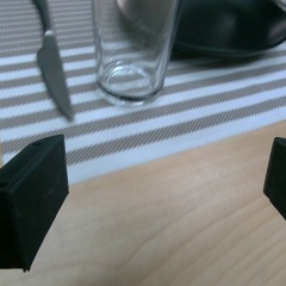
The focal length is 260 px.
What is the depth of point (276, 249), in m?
0.151
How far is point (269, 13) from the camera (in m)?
0.313
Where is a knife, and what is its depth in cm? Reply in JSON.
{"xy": [52, 67], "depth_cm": 22.9}
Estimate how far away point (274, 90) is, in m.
0.250
